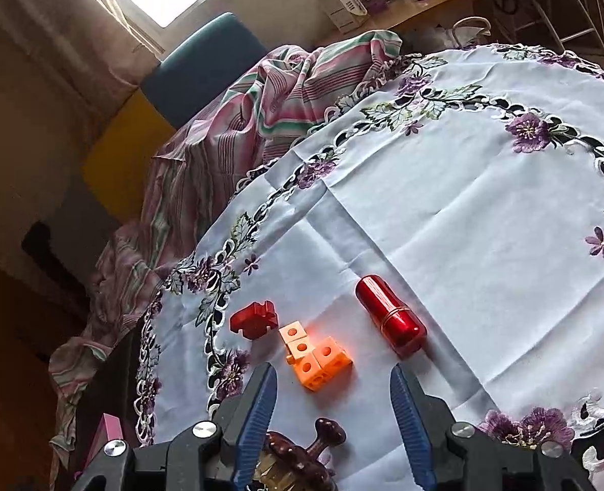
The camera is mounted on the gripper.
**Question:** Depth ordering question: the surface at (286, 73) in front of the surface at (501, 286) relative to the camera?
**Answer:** no

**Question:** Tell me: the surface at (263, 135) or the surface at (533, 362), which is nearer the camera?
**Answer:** the surface at (533, 362)

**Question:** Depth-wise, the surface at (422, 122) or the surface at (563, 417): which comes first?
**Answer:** the surface at (563, 417)

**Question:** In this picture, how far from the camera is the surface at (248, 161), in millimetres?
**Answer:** 574 mm

